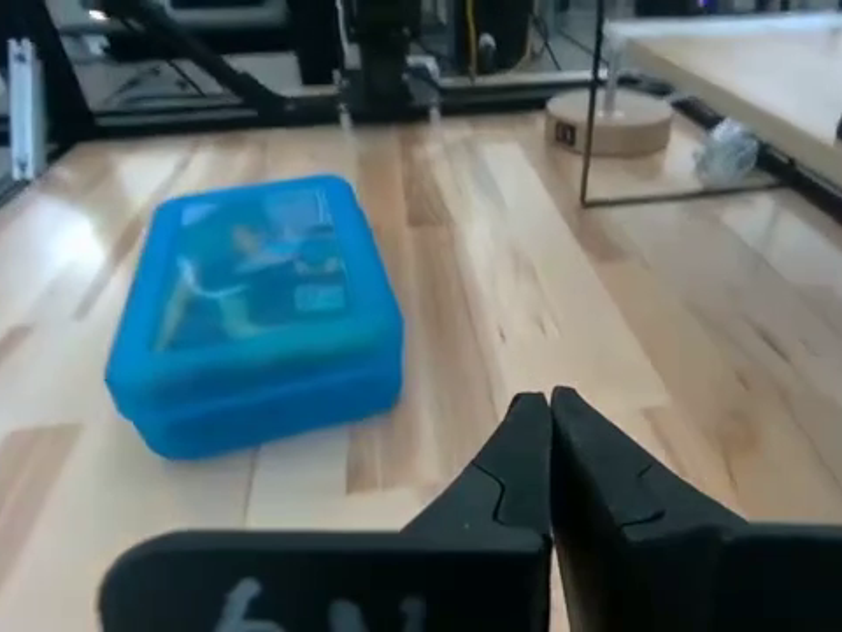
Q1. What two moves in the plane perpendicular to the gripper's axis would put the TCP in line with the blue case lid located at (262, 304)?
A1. Left 12.9 centimetres, down 4.1 centimetres.

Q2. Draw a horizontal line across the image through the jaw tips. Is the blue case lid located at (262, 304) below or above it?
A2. Above.

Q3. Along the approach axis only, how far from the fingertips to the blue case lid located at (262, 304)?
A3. 18.5 centimetres.

